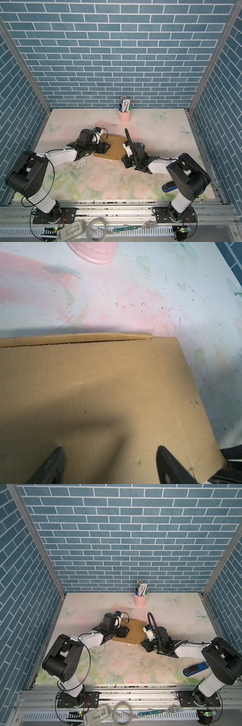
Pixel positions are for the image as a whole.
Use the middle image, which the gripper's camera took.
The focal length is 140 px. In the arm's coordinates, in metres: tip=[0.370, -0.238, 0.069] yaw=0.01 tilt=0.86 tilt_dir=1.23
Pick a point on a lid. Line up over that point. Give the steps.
Lid: pixel (80, 388)
Spot straight below the gripper: (103, 450)
Gap right in the image ~ -0.020 m
Gap up in the image ~ 0.043 m
Image right, in the arm's axes = (cos(yaw), sin(yaw)) = (cos(0.01), sin(0.01)) = (1.000, 0.010)
Image up, in the arm's axes = (-sin(yaw), cos(yaw)) = (-0.010, 1.000)
Move = gap right * image right + gap up * image up = -0.020 * (1.000, 0.010) + 0.043 * (-0.010, 1.000) = (-0.020, 0.043) m
Target = tip + move = (0.370, -0.238) + (-0.020, 0.043) = (0.350, -0.195) m
Length of the move = sqrt((-0.020)**2 + 0.043**2) = 0.047 m
Lined up before moving (within 0.02 m)? 0.047 >= 0.02, so no
